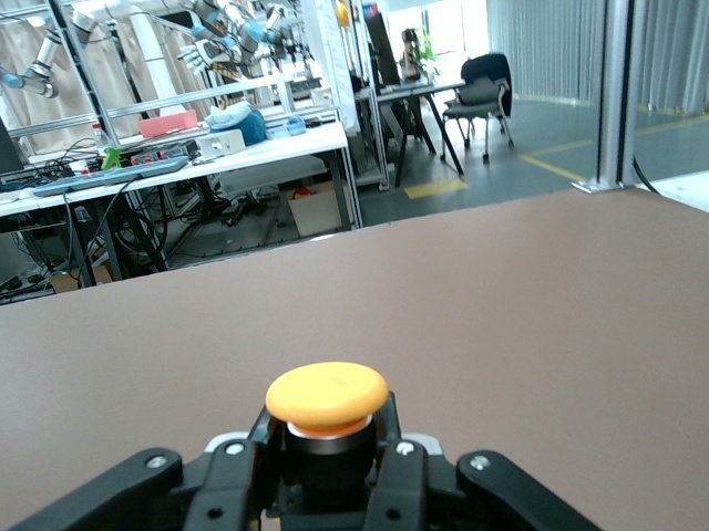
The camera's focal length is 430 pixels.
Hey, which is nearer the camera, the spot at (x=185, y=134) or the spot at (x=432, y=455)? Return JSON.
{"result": "spot at (x=432, y=455)"}

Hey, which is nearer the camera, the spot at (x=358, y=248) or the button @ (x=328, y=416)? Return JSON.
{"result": "button @ (x=328, y=416)"}

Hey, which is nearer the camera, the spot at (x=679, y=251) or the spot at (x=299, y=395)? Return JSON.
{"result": "spot at (x=299, y=395)"}

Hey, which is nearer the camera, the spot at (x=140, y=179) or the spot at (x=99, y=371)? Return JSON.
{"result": "spot at (x=99, y=371)"}

